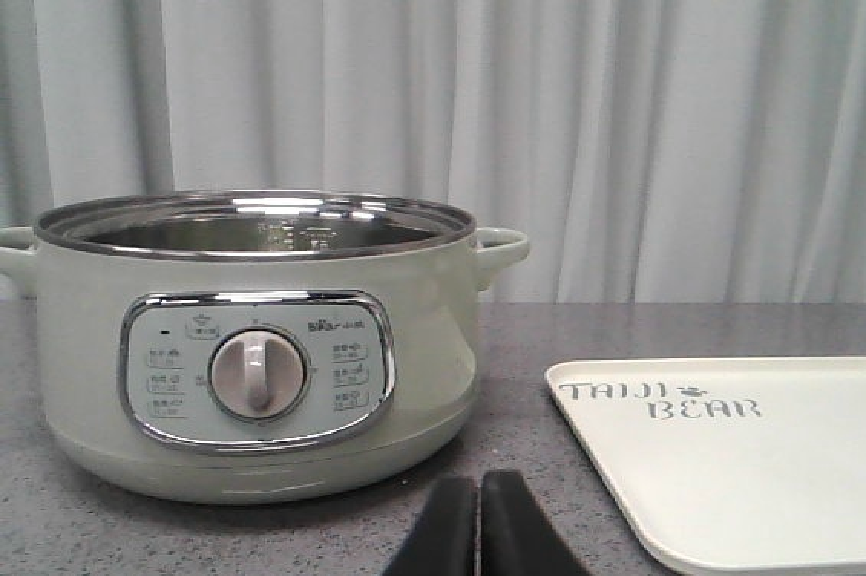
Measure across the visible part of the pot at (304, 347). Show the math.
Physical span: about 22.5 cm
Edge pixels: (39, 347), (477, 347)
Span in pixels = 477 - 39 = 438 px
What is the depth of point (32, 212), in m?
0.765
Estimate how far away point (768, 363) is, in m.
0.596
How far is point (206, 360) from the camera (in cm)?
32.9
